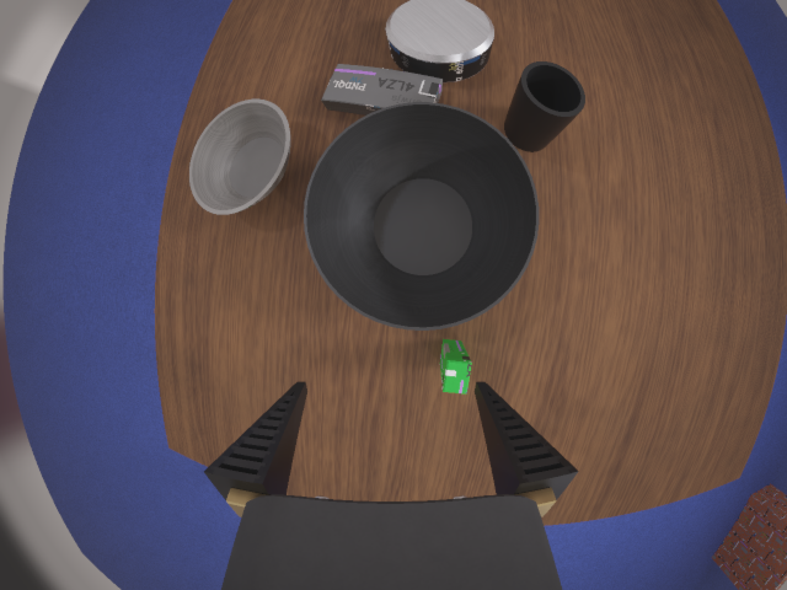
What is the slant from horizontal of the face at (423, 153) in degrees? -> 55
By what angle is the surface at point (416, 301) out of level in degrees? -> 59
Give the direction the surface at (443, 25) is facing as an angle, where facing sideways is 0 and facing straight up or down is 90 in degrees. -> 90
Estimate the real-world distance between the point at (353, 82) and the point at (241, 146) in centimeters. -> 10.8
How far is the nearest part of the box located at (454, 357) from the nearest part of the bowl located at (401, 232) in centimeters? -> 1.9
